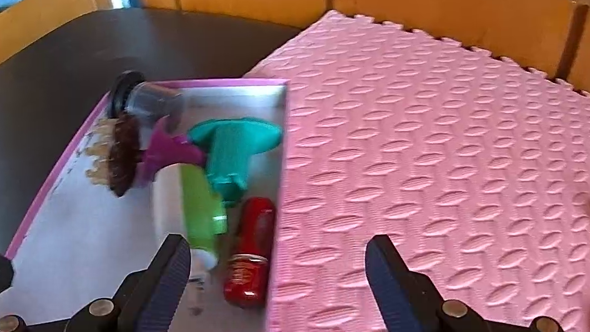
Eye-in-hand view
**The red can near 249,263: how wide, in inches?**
~0.9in

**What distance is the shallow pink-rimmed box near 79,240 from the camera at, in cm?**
~22.3cm

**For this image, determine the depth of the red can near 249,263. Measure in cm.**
~18.4cm

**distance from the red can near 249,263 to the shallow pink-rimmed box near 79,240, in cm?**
~14.1cm

